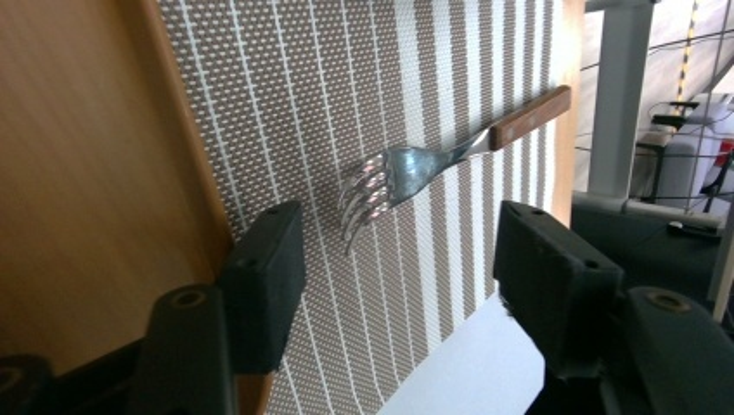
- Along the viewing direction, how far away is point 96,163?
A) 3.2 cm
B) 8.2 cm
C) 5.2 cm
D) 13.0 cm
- B)
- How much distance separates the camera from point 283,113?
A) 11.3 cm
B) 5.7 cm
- A)
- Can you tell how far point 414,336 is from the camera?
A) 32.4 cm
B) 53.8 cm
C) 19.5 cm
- C)
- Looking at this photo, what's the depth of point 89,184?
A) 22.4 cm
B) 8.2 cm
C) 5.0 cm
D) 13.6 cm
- B)
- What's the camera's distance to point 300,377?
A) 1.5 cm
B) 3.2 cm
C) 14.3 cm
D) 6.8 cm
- C)
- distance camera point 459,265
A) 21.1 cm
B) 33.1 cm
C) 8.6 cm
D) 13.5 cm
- A)
